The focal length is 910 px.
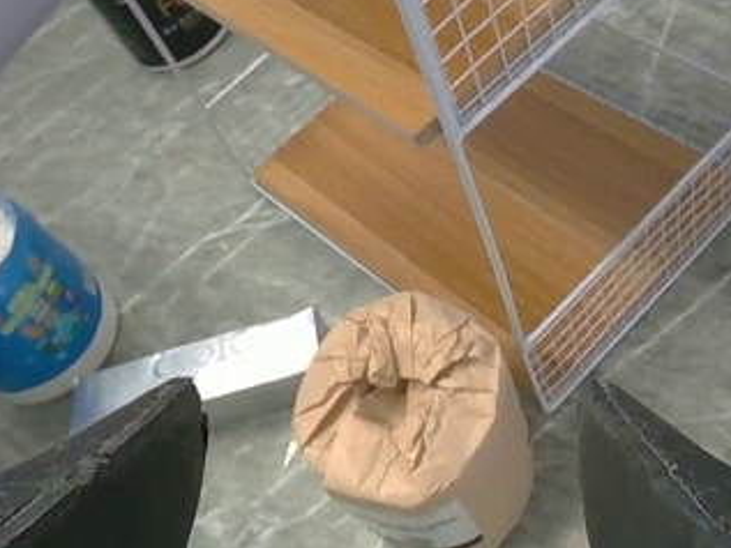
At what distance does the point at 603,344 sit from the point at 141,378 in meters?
0.287

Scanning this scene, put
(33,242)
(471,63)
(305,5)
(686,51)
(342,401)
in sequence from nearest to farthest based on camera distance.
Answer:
(471,63) < (305,5) < (342,401) < (33,242) < (686,51)

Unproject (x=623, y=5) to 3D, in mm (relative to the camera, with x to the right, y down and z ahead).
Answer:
(192, -200, 666)

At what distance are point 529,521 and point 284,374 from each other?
6.61 inches

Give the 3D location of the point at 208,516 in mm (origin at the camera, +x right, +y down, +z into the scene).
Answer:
(-96, 149, 558)

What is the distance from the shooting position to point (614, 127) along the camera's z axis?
0.596 metres

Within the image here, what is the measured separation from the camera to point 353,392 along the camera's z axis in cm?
43.5

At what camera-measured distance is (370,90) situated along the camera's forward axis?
337 millimetres

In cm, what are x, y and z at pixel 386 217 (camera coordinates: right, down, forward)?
(1.5, -3.8, 61.8)

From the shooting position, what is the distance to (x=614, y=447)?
11.6 cm

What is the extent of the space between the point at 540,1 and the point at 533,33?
0.67 inches

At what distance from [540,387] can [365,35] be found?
9.44 inches

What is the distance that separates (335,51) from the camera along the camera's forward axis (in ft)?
1.168

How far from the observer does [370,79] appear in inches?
13.42

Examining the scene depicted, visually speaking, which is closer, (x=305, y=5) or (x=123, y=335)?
(x=305, y=5)

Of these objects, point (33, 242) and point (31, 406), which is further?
point (31, 406)

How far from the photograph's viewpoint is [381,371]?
43.1 centimetres

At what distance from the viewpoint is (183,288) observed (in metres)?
0.662

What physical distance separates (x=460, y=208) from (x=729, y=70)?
20.8 centimetres

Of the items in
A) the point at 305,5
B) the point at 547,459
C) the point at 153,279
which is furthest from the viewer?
the point at 153,279

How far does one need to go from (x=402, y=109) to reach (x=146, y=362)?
0.325 m

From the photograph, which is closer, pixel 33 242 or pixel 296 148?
pixel 33 242

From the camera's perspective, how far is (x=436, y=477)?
0.401m
